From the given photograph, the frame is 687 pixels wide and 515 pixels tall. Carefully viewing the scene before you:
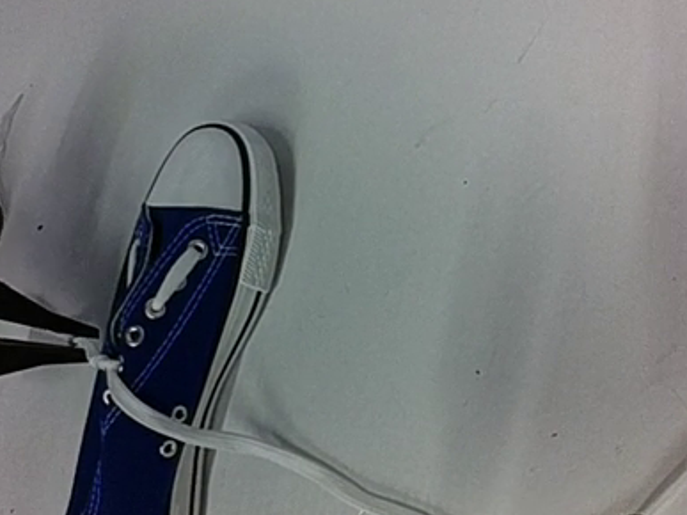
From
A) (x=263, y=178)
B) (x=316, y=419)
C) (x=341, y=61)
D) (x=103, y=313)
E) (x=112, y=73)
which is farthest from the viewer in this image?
(x=112, y=73)

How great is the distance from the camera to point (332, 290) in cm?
29.2

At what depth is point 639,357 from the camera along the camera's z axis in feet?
0.720

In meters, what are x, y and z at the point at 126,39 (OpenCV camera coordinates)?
(-0.170, -0.170, 0.440)

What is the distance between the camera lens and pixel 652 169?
236 millimetres

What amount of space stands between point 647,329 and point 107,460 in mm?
236

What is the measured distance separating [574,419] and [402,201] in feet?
0.419

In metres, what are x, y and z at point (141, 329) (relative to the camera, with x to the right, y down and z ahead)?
(-0.091, 0.032, 0.264)

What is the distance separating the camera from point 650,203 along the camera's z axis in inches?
9.20

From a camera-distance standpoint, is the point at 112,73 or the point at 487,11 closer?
the point at 487,11

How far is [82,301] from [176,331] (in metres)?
0.143

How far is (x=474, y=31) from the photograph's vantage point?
29.6 cm

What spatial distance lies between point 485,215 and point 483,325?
0.050 m

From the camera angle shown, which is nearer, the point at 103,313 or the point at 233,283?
the point at 233,283

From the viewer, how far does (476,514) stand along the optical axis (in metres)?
0.231

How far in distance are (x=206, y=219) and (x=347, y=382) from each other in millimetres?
100

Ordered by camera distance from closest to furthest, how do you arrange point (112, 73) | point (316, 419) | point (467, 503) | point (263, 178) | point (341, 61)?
1. point (467, 503)
2. point (316, 419)
3. point (263, 178)
4. point (341, 61)
5. point (112, 73)

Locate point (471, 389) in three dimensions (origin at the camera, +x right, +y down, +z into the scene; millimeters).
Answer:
(53, 55, 248)

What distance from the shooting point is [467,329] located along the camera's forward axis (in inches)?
10.09

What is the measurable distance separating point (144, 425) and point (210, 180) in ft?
0.393

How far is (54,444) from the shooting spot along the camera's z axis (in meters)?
0.353

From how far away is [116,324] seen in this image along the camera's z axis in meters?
0.273

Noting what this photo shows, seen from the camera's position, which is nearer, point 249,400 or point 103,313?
point 249,400
